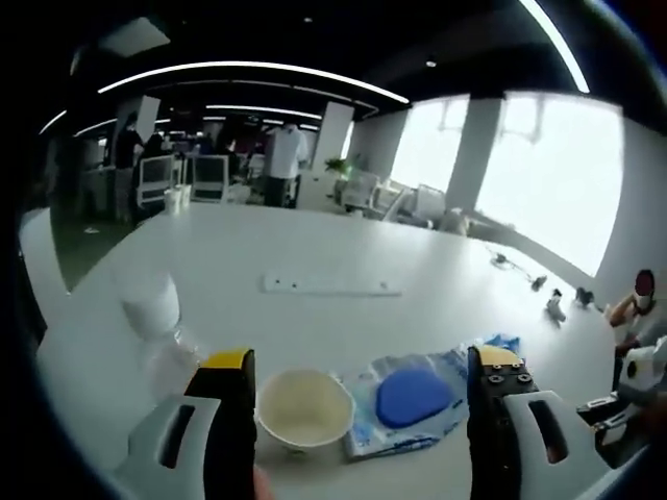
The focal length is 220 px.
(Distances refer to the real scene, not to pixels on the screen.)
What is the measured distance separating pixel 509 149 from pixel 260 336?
2966 millimetres

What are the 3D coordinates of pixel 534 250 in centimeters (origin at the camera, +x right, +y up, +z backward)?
(181.6, 7.1, -170.6)

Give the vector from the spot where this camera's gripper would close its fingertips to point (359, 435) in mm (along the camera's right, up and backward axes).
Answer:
(6, -125, -41)

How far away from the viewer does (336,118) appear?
15.616 feet

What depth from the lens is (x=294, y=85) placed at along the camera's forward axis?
359.9 cm

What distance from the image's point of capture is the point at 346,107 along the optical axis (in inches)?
184.85

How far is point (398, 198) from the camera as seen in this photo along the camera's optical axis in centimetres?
170.1

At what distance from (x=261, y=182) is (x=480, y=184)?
9.282 ft

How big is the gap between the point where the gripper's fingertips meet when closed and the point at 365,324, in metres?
0.24

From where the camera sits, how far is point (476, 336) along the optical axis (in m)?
0.38

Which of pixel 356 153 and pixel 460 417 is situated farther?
pixel 356 153

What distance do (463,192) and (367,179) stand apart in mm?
1397

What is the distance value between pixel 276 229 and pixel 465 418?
664mm

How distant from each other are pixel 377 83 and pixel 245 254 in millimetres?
4582

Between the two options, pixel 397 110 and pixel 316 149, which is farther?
pixel 316 149

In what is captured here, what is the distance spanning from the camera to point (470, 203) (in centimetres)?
257.0

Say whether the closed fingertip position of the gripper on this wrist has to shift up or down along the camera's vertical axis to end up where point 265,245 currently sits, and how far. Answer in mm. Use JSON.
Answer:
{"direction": "up", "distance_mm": 82}

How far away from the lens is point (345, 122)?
16.051 ft

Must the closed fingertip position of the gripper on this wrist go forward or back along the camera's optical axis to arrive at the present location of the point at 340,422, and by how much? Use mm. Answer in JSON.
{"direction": "forward", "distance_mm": 21}

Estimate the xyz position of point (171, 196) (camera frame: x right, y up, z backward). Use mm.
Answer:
(-630, 210, -542)

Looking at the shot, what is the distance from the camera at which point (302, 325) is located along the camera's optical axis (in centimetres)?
32.1

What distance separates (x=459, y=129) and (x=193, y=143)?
12.888 ft

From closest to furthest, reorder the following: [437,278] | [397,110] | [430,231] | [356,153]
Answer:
[437,278] < [430,231] < [397,110] < [356,153]

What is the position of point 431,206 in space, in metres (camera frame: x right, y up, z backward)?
(0.823, 0.542, -2.230)

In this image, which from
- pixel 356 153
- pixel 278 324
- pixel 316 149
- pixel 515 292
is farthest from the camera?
pixel 356 153

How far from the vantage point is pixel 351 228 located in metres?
0.85

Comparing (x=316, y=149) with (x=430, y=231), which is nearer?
(x=430, y=231)
